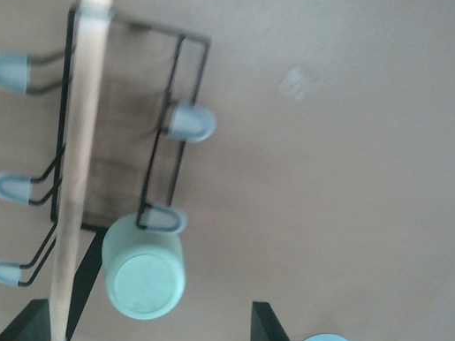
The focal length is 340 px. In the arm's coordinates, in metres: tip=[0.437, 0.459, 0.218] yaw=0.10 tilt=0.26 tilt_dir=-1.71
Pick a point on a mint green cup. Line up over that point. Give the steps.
Mint green cup: pixel (144, 276)
Spot straight below the gripper: (164, 246)
Error right in the picture ~ -0.013 m
Error up in the picture ~ -0.019 m
Picture right, in the arm's axes = (cos(yaw), sin(yaw)) = (cos(0.10), sin(0.10)) = (0.995, 0.100)
Picture up, in the arm's axes = (-sin(yaw), cos(yaw)) = (-0.100, 0.995)
Move = error right * picture right + error up * picture up = -0.013 * (0.995, 0.100) + (-0.019) * (-0.100, 0.995) = (-0.011, -0.020) m
New position = tip + move = (0.437, 0.459) + (-0.011, -0.020) = (0.426, 0.439) m
Distance to move = sqrt((-0.011)**2 + (-0.020)**2) = 0.023 m
Lined up before moving (within 0.02 m)? 0.023 >= 0.02, so no
